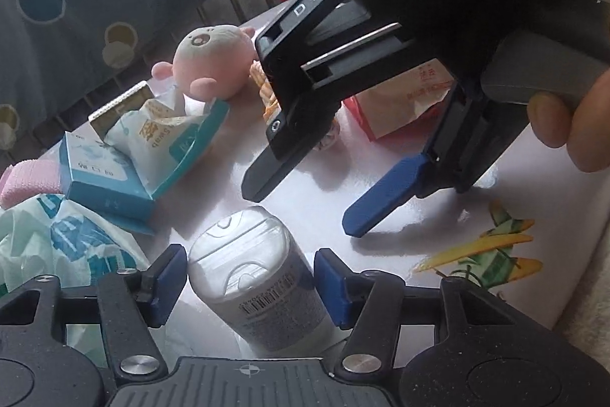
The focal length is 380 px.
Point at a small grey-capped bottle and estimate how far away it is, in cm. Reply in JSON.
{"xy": [259, 284], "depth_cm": 12.6}
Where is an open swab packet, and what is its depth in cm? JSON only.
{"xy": [162, 144], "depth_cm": 30.0}
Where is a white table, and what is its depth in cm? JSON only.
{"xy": [449, 230], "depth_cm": 17.3}
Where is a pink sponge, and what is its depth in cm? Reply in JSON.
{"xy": [17, 179], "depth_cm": 26.9}
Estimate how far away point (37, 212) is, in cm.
15.7
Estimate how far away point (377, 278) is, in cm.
10.2
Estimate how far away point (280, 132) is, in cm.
14.5
